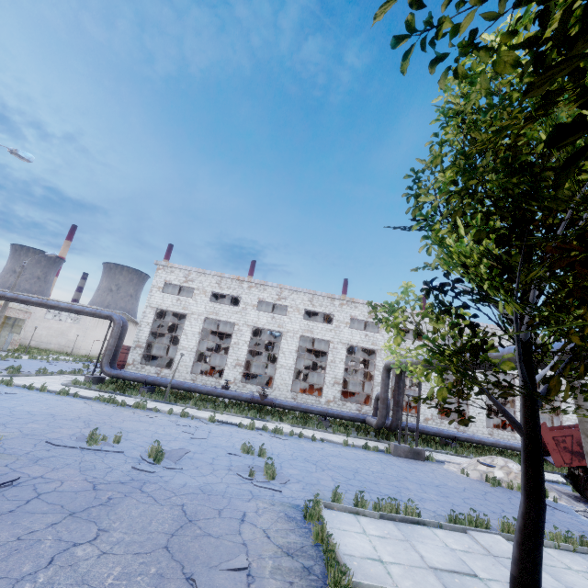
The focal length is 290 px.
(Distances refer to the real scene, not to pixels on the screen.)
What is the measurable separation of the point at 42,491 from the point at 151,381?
1631 centimetres

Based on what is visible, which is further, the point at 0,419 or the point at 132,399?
the point at 132,399

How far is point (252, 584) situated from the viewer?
4.55 meters

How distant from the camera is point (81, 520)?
5.37 m

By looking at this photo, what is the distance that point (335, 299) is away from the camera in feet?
93.9

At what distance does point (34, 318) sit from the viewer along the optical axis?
46.3 meters

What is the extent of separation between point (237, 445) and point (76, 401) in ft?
29.7

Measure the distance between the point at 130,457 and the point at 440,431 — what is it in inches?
839

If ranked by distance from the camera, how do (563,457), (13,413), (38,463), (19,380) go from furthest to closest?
(19,380)
(563,457)
(13,413)
(38,463)

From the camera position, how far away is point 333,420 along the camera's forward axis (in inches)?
944

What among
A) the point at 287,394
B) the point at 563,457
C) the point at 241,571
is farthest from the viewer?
the point at 287,394

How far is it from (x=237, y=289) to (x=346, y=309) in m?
10.7

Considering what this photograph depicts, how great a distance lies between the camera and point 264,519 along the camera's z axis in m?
6.61

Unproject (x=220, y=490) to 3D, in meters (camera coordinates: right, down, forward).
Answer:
(-1.94, 5.15, 7.71)

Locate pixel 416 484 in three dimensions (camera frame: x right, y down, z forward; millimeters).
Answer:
(4785, 7437, 11469)

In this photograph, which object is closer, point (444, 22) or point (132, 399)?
point (444, 22)

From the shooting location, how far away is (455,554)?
6543 millimetres

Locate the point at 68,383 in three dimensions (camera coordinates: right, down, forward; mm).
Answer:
(-14972, 5946, 19516)

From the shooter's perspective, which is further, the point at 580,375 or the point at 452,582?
the point at 452,582

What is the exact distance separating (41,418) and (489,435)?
32123 millimetres

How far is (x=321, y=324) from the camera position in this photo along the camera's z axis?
91.5ft

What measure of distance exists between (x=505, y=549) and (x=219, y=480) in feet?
24.6

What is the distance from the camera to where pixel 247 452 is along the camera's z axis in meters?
11.4
